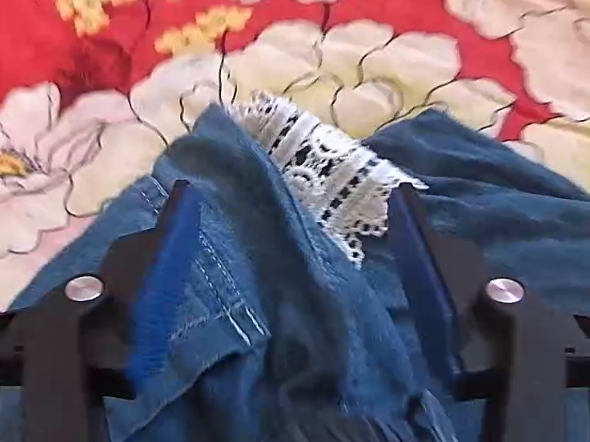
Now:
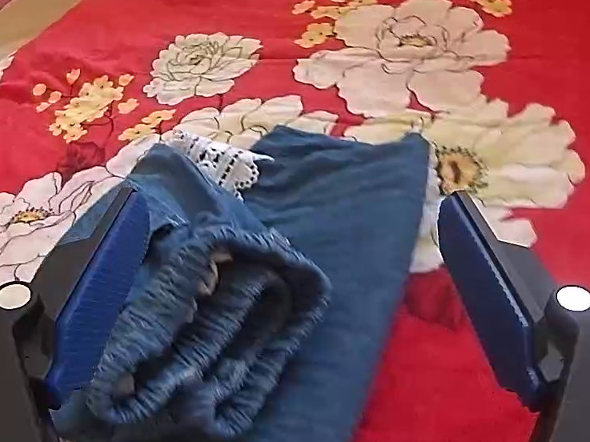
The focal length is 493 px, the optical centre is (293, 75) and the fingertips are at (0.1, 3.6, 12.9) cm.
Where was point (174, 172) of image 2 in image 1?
[246, 187]
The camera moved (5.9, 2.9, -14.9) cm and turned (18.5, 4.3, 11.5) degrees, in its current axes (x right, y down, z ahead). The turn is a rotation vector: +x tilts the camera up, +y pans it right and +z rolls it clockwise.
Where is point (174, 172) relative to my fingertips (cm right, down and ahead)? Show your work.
Same point in image 1: (246, 187)
Lens distortion: small
With the camera's turn undone = (246, 187) rotated by (-18.5, -4.3, -11.5) degrees = (243, 389)
Disparity in y = 389 - 172 = 217 px
Pixels from centre = 389 - 75 = 314 px
Depth = (focal length × move down - pixels from centre × move ahead) / disparity = (493 × 2.9 - 314 × (-14.9)) / 217 = (1429.7 - (-4678.6)) / 217 = 6108.3 / 217 = 28.1 cm
Right of the camera ≈ -7.1 cm
Down from the camera ≈ 5.8 cm
From the fingertips = (right, down, depth) - fingertips = (-7.1, 5.8, 28.1) - (0.1, 3.6, 12.9) = (-7.2, 2.2, 15.2) cm
Between the fingers? no
